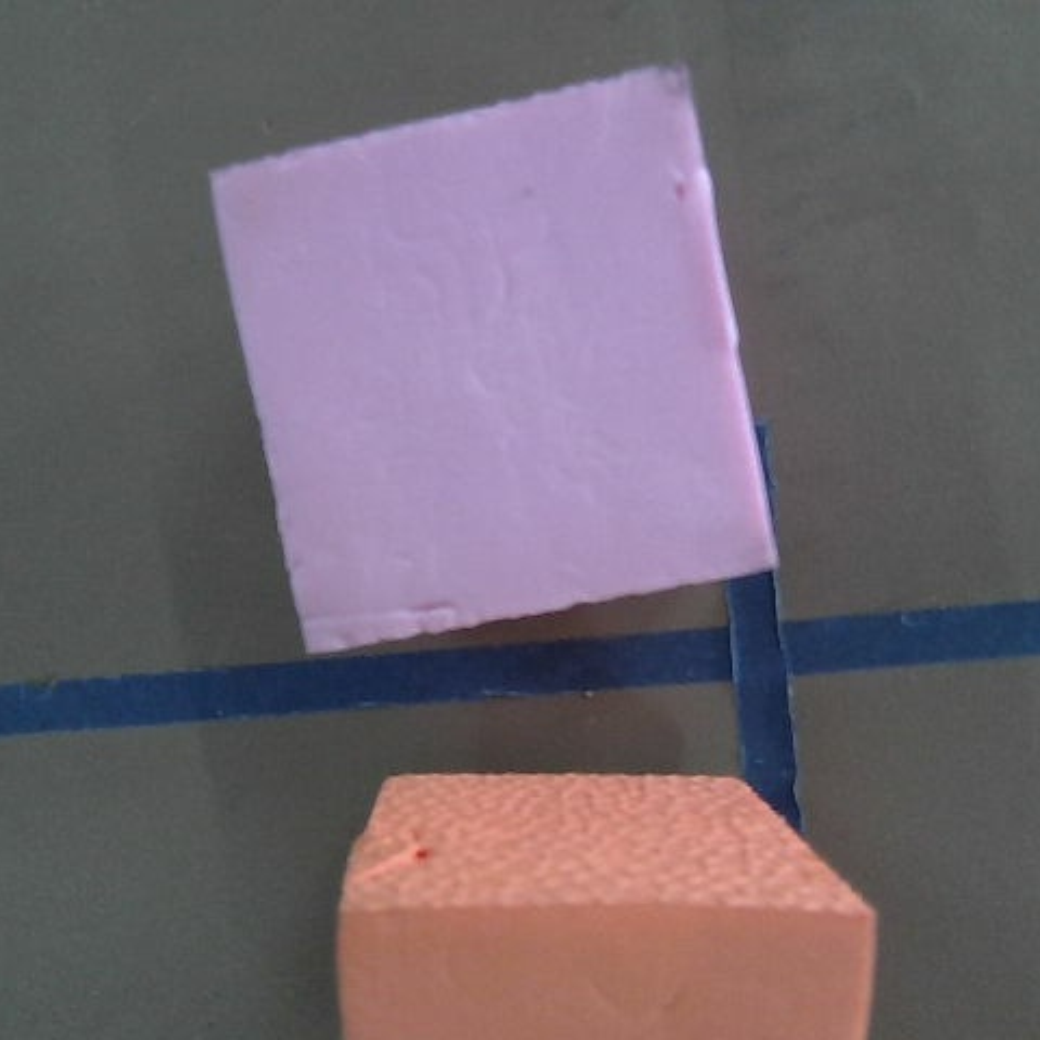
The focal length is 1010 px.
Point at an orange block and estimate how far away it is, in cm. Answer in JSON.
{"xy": [599, 911], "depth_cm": 10.8}
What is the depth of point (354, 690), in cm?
18.6
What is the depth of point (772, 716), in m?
0.181
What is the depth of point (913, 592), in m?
0.178
